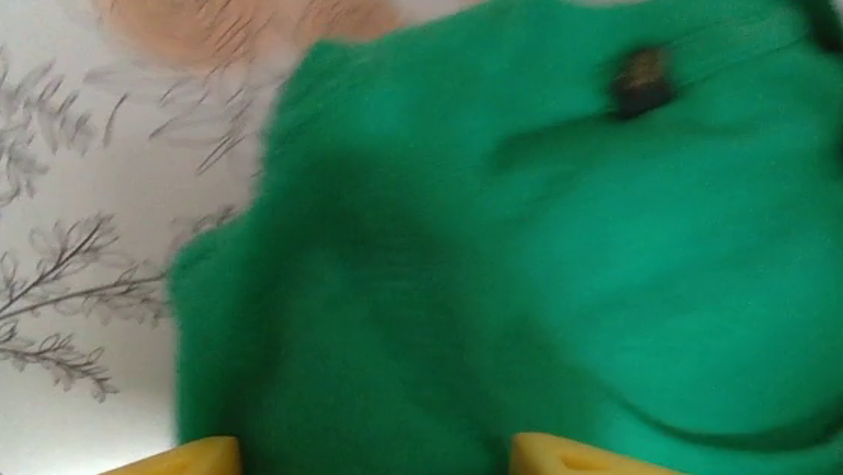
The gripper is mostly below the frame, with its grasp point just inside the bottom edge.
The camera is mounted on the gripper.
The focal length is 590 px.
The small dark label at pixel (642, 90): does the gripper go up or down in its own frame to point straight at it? up
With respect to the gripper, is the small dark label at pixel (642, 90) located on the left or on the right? right
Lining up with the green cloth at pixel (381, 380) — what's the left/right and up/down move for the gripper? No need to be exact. right 0 cm, then up 1 cm
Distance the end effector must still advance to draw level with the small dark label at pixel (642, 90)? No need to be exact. ~7 cm
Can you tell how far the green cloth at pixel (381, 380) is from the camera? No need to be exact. ~10 cm
